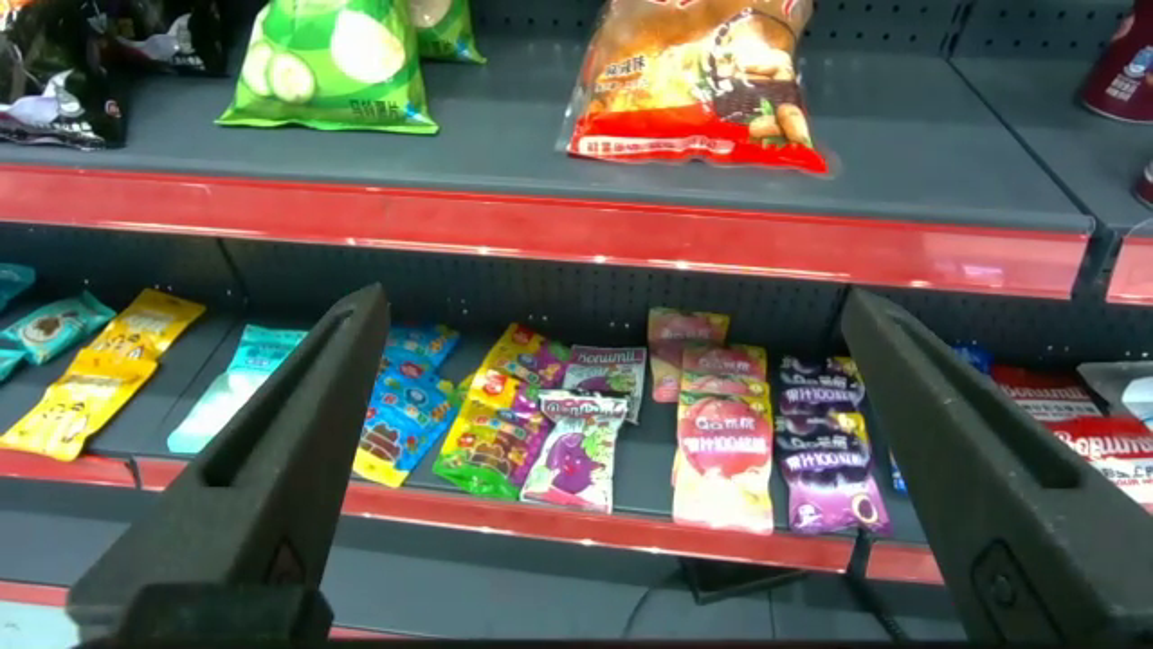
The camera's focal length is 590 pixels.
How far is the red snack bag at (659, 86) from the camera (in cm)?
40.0
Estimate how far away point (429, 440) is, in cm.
70.3
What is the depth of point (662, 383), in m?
0.775
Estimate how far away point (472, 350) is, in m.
0.818
